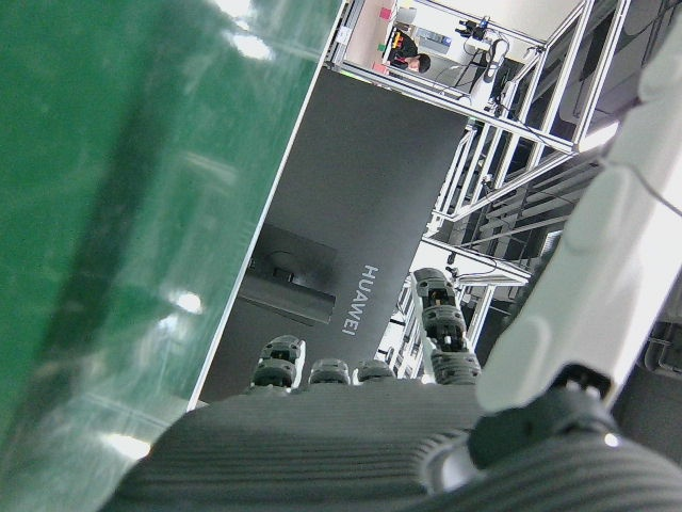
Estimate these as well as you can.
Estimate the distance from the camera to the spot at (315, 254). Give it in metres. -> 0.660 meters or so.
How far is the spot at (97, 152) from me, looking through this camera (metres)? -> Depth: 0.088 meters.
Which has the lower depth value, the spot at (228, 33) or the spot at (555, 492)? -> The closer one is the spot at (555, 492).
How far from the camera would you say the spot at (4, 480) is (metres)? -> That's 0.099 meters.
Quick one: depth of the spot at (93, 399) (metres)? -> 0.130 meters, roughly.
